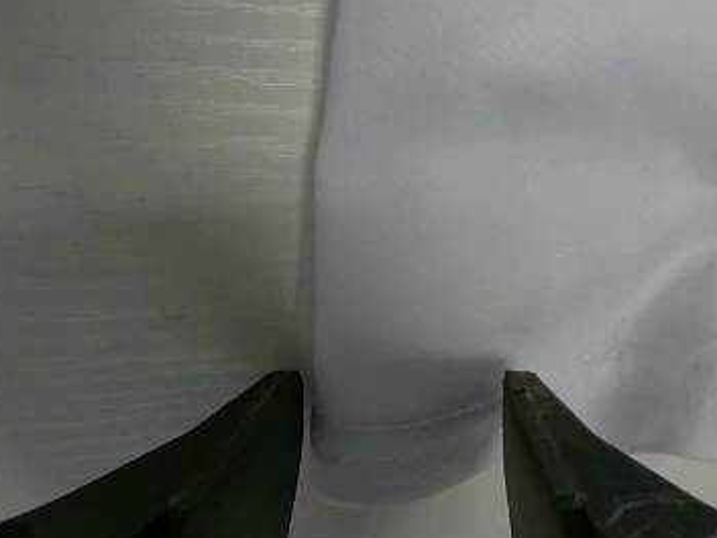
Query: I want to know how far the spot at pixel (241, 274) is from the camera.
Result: Approximately 136 mm
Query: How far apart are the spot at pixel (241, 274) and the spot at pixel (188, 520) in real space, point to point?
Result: Approximately 56 mm
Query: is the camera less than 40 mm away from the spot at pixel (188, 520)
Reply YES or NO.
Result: NO
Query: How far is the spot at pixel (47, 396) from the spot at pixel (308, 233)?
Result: Approximately 51 mm
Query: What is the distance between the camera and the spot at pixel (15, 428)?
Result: Approximately 138 mm
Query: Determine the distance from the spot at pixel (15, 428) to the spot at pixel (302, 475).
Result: Approximately 53 mm
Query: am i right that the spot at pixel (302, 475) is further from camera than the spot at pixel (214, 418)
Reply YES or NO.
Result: YES
